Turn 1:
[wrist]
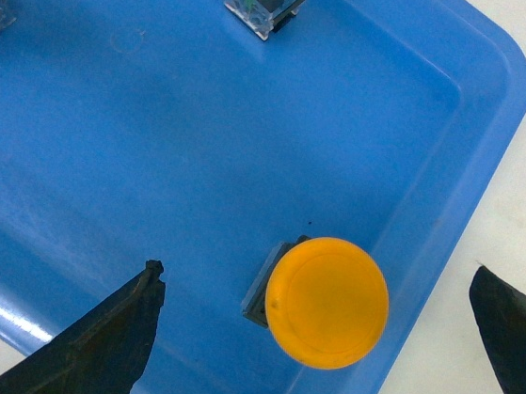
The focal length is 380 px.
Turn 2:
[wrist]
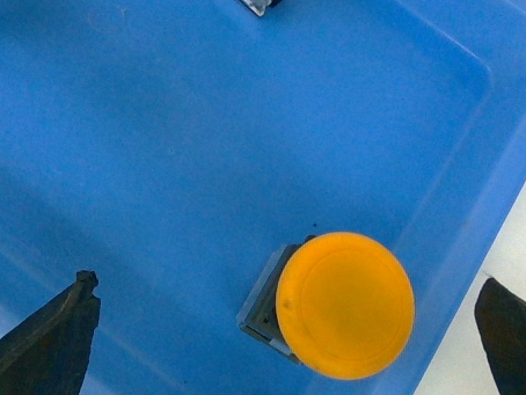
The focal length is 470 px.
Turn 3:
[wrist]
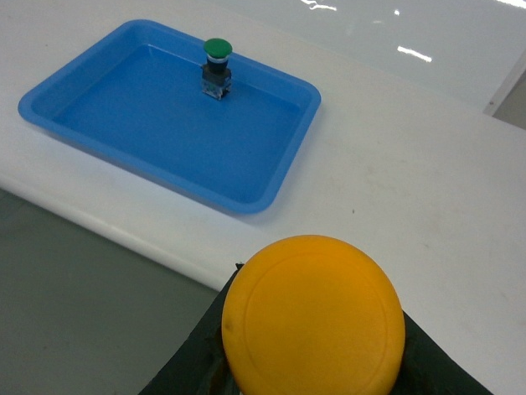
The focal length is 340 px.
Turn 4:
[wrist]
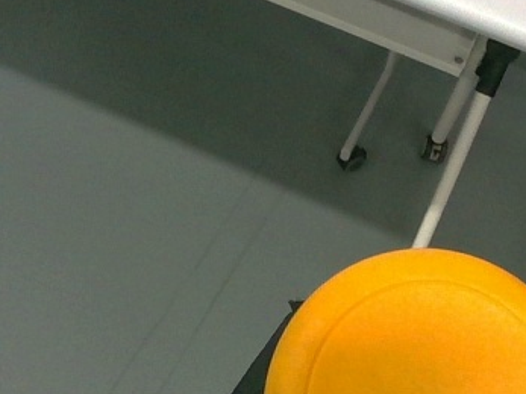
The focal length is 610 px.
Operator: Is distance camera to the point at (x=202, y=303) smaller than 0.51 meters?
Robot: No.
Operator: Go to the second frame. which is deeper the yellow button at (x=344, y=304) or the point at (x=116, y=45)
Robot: The point at (x=116, y=45).
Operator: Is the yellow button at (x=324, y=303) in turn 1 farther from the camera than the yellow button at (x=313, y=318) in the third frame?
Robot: Yes.
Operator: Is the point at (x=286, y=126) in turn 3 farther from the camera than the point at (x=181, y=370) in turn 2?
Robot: Yes.
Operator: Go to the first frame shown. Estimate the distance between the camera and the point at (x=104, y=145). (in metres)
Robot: Around 0.183 meters.
